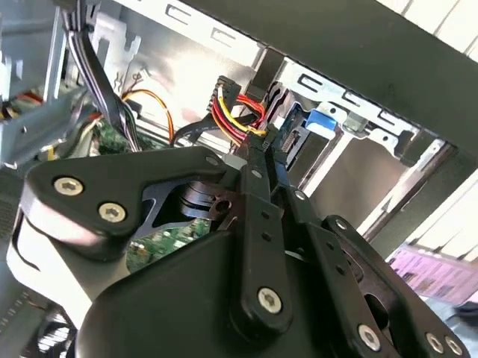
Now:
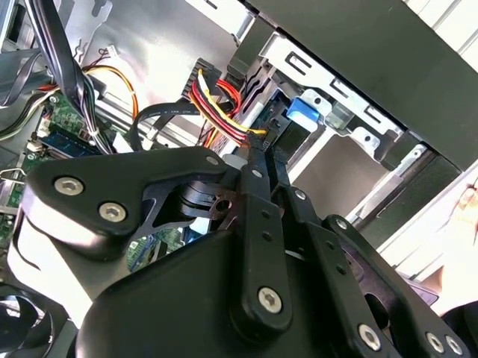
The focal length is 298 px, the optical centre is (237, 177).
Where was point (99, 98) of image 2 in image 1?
[138, 117]
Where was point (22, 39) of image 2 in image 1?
[69, 76]
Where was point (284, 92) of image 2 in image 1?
[302, 105]
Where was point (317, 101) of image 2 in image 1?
[332, 111]
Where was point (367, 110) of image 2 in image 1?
[380, 115]
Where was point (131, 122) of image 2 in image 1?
[167, 136]
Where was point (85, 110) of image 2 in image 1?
[128, 135]
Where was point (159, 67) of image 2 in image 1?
[187, 83]
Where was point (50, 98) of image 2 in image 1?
[97, 124]
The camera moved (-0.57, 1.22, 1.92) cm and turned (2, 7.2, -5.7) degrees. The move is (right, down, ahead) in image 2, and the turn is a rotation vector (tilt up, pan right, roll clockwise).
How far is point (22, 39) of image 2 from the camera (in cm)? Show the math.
Match in image 1: (69, 76)
Lens distortion: small
With the camera's turn undone = (69, 76) rotated by (-2, -7.2, 5.7) degrees = (30, 61)
Parallax in y = 61 - 39 = 22 px
Pixels from centre = 61 - 177 = -116 px
Depth = (focal length * move down - pixels from centre * move ahead) / parallax = (298 * 1.22 - (-116) * 1.92) / 22 = (363.56 - (-222.72)) / 22 = 586.28 / 22 = 26.6 cm
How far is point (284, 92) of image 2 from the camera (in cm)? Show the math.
Match in image 1: (302, 105)
Lens distortion: small
With the camera's turn undone = (302, 105) rotated by (-2, -7.2, 5.7) degrees = (269, 122)
Parallax in y = 122 - 92 = 30 px
Pixels from centre = 122 - 177 = -55 px
Depth = (focal length * move down - pixels from centre * move ahead) / parallax = (298 * 1.22 - (-55) * 1.92) / 30 = (363.56 - (-105.6)) / 30 = 469.16 / 30 = 15.6 cm
